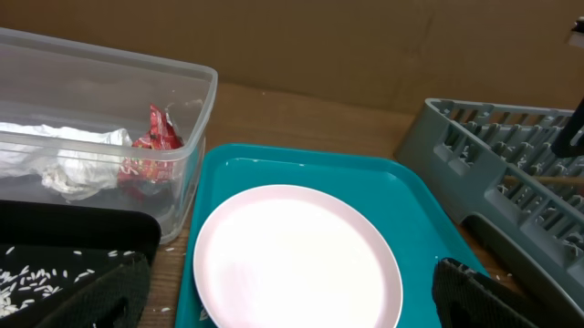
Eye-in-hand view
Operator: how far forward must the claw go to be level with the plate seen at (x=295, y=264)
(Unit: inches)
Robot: Still 5.4 in.
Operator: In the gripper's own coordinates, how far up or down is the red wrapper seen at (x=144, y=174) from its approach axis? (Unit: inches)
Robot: Go 1.4 in down.
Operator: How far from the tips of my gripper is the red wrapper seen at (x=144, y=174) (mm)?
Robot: The gap is 176 mm.
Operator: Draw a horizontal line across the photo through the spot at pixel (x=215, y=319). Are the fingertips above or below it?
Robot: The fingertips appear above the spot at pixel (x=215, y=319) in the photo.
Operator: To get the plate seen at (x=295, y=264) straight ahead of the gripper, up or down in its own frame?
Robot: Move the gripper down.
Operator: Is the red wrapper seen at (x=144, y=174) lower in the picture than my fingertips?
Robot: No.
